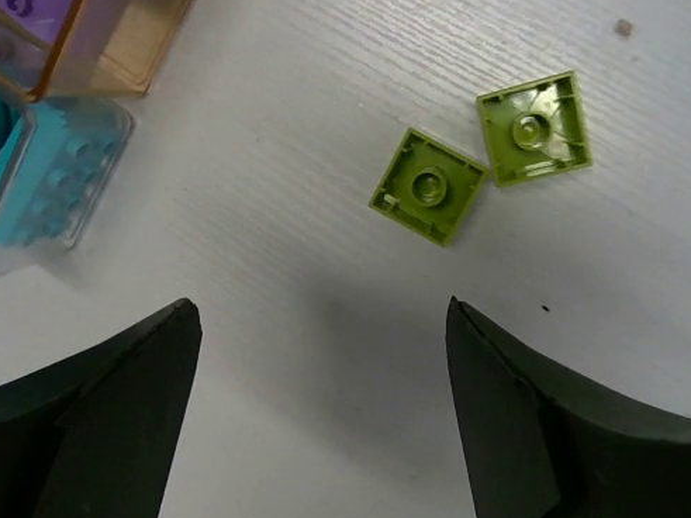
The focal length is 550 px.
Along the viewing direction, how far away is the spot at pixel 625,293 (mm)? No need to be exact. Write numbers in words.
Two hundred eight millimetres
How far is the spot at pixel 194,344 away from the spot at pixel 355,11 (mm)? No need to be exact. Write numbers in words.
One hundred thirty-seven millimetres
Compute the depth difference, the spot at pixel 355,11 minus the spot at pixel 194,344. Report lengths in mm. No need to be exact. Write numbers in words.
Fifty-eight millimetres
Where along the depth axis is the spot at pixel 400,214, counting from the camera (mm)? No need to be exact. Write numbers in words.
Two hundred two millimetres
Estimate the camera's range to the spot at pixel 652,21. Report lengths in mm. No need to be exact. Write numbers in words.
One hundred eighty-six millimetres
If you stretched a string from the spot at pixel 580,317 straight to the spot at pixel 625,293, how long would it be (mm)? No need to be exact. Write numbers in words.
Nineteen millimetres
